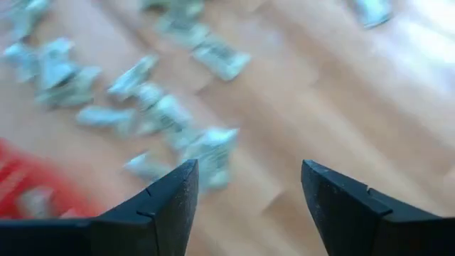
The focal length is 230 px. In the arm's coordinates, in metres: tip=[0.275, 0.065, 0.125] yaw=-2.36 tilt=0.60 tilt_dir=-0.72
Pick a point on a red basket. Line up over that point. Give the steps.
Red basket: at (27, 171)
Spot straight below the gripper: (247, 177)
Gap right in the picture ≈ -0.224 m
Gap up in the picture ≈ 0.006 m
Picture right, in the arm's axes = (cos(yaw), sin(yaw)) = (cos(-2.36), sin(-2.36)) = (-0.710, -0.704)
Picture up, in the arm's axes = (-sin(yaw), cos(yaw)) = (0.704, -0.710)
Move = gap right × picture right + gap up × picture up = -0.224 × (-0.710, -0.704) + 0.006 × (0.704, -0.710) = (0.163, 0.153) m
Target = tip + move = (0.275, 0.065) + (0.163, 0.153) = (0.438, 0.218) m
Length of the move = √(0.163² + 0.153²) = 0.224 m
Lined up before the move (within 0.02 m)? 0.224 ≥ 0.02, so no
